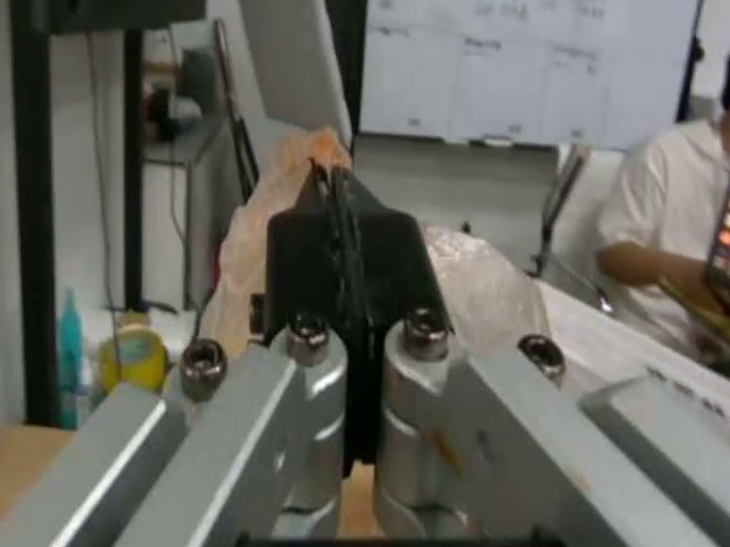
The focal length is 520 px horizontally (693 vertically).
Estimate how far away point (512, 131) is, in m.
2.521
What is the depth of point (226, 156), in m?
2.653
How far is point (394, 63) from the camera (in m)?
2.479
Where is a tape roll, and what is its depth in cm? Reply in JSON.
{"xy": [143, 356], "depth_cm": 101.5}
